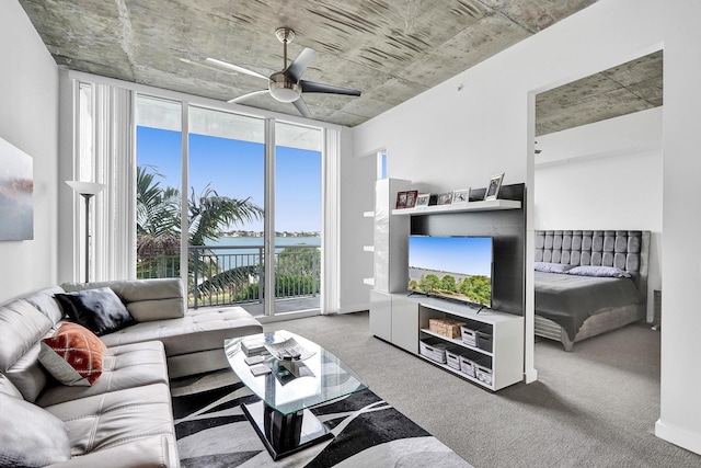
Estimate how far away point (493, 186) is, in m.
2.887
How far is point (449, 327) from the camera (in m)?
3.125
